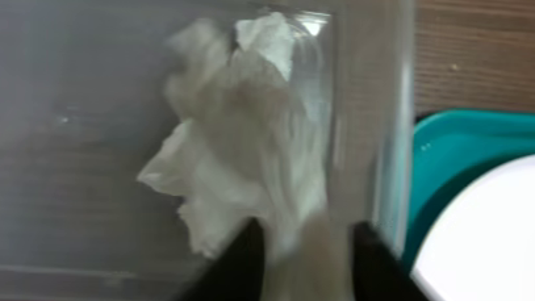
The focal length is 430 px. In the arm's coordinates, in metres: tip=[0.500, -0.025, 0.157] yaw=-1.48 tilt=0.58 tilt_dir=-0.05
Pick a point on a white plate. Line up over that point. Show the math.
White plate: at (517, 239)
Where the gripper would land: (283, 177)
Error right in the picture ≈ 0.141 m
Error up in the picture ≈ -0.038 m
Picture right, in the arm's axes = (cos(yaw), sin(yaw)) = (cos(-1.48), sin(-1.48)) = (0.091, -0.996)
Picture up, in the arm's axes = (-sin(yaw), cos(yaw)) = (0.996, 0.091)
Move = error right × picture right + error up × picture up = 0.141 × (0.091, -0.996) + (-0.038) × (0.996, 0.091) = (-0.025, -0.144) m
Target = tip + move = (0.500, -0.025) + (-0.025, -0.144) = (0.475, -0.169) m
Distance to move = √((-0.025)² + (-0.144)²) = 0.146 m
Lined up already (within 0.02 m)? 0.146 ≥ 0.02, so no
